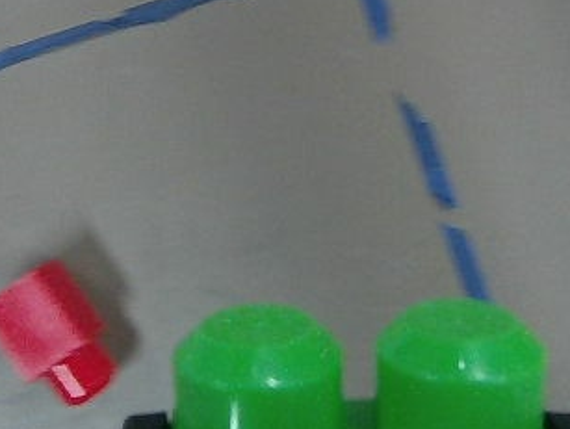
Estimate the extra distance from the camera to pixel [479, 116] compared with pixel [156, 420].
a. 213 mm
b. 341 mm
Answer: a.
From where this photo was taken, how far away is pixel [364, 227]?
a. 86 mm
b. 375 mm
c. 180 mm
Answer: b.
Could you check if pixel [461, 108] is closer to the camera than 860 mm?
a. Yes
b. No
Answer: a.
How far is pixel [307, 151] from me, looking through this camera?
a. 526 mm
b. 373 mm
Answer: b.
